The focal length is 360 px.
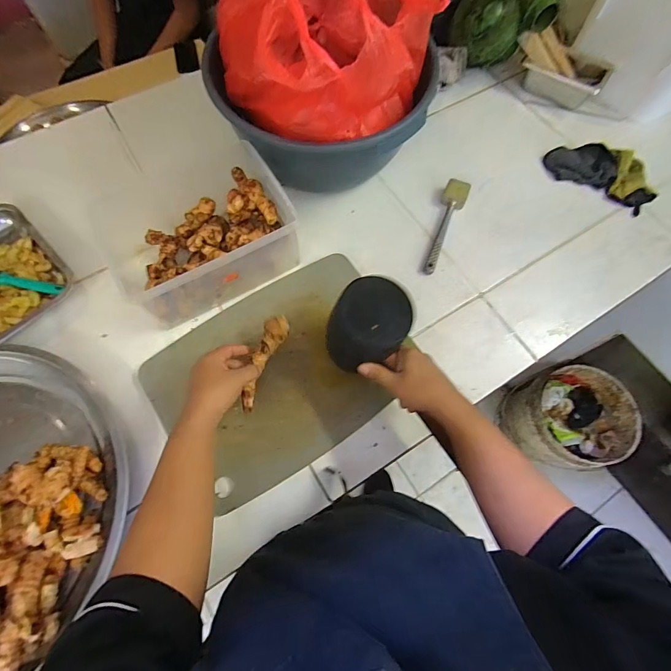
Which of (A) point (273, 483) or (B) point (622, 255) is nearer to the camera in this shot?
(A) point (273, 483)

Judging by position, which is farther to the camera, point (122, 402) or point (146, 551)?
point (122, 402)

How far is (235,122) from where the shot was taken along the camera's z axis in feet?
1.90

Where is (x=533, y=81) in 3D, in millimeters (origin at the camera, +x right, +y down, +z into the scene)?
(452, -580, 821)

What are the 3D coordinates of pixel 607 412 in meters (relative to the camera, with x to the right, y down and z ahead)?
(0.904, 0.256, 1.193)

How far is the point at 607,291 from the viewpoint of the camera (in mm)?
657

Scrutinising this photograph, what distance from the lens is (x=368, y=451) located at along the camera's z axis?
0.55 metres

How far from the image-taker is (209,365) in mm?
477

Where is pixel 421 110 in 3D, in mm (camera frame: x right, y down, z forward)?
(136, -358, 571)

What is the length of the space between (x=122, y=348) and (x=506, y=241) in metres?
0.71

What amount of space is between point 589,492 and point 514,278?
1.32 meters

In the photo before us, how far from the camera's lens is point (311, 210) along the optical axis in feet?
2.24

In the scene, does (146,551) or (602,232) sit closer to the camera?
(146,551)

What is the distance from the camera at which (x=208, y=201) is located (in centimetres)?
63.2

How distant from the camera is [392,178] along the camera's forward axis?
0.73 metres

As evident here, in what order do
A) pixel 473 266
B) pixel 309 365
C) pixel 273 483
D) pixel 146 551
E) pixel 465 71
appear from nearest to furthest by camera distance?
pixel 146 551 < pixel 273 483 < pixel 309 365 < pixel 473 266 < pixel 465 71

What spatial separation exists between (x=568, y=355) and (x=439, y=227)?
743mm

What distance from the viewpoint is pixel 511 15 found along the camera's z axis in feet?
2.43

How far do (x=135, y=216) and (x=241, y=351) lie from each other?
343 millimetres

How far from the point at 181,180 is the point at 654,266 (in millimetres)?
917

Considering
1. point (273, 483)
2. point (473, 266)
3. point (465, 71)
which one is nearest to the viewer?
point (273, 483)

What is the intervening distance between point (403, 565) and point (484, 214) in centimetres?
64.4

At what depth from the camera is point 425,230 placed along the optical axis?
68.1 centimetres
